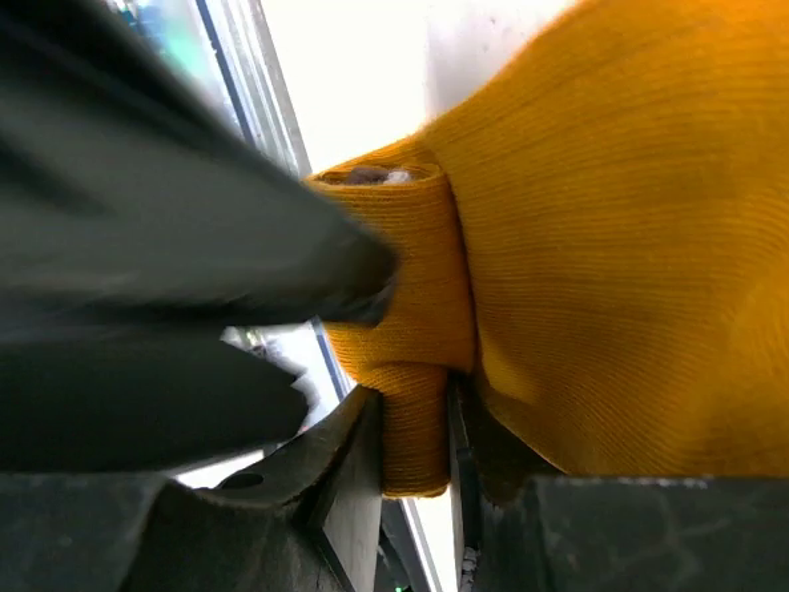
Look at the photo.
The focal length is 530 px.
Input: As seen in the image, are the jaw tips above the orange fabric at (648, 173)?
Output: No.
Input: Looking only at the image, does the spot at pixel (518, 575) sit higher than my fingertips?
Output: No.
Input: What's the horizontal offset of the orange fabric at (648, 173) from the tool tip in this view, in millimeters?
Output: 32 mm to the right, roughly.
